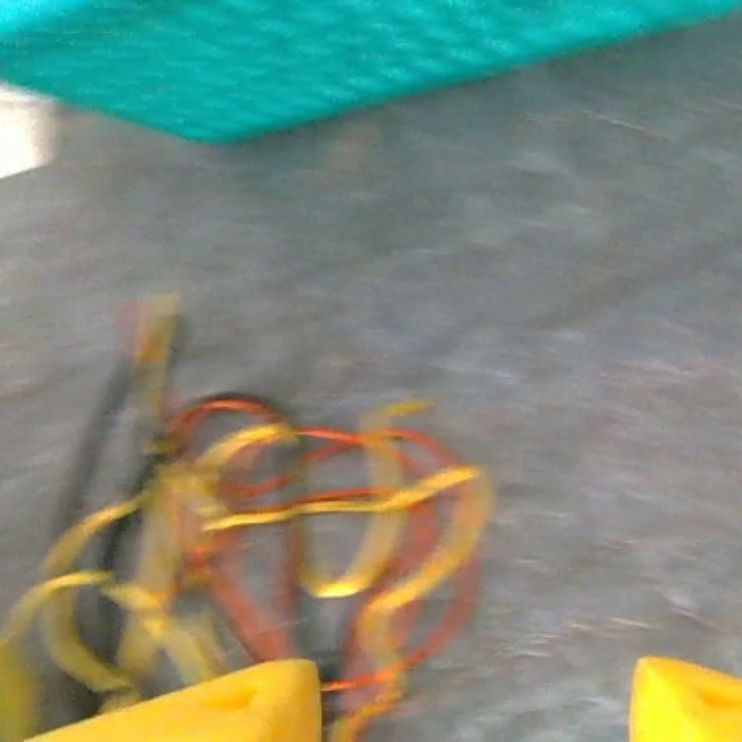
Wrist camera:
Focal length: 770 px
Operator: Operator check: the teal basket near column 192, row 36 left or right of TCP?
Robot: left
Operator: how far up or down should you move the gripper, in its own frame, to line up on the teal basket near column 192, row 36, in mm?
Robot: up: 71 millimeters
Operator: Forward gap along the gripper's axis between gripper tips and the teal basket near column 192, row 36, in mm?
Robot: 137 millimeters
